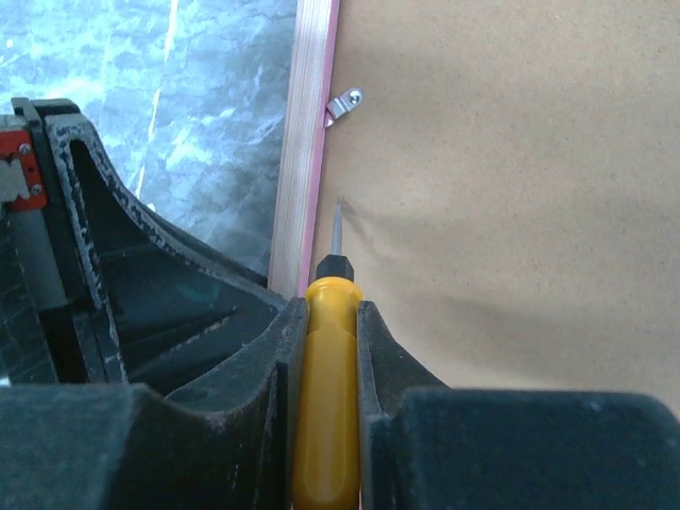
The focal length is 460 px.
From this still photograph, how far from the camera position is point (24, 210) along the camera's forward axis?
11.7 centimetres

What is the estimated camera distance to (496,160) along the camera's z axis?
0.187 metres

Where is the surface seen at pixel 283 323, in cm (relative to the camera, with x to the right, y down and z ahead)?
(-1.5, 1.8, 12.0)

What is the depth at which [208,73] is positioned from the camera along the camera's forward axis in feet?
0.751

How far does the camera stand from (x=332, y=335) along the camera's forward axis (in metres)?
0.110

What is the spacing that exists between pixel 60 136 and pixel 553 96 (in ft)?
0.557

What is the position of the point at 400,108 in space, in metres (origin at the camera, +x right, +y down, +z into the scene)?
(0.026, -0.063, 0.198)

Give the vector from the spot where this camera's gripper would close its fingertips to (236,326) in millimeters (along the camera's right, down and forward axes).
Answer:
(-38, 9, 29)

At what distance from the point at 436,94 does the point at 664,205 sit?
9.9 centimetres

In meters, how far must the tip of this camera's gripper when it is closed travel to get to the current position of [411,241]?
0.063

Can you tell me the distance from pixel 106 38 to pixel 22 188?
167 millimetres

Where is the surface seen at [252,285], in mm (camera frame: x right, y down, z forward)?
(-34, 12, 180)

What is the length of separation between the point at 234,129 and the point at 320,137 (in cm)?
5.1

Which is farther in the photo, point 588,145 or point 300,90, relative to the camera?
point 300,90

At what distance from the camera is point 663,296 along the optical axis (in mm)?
173

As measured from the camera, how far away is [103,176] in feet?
0.404

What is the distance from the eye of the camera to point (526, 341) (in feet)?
0.617

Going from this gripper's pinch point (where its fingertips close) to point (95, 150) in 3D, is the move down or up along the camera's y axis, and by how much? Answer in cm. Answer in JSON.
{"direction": "up", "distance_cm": 4.5}

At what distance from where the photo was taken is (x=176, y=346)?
0.535 feet

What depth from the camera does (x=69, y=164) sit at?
0.117 meters

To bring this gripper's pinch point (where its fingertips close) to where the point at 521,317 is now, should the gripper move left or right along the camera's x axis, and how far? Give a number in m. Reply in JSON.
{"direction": "right", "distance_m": 0.076}

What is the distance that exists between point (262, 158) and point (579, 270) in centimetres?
14.9

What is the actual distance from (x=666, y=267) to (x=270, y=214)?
17.0cm

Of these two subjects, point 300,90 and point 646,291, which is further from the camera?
point 300,90
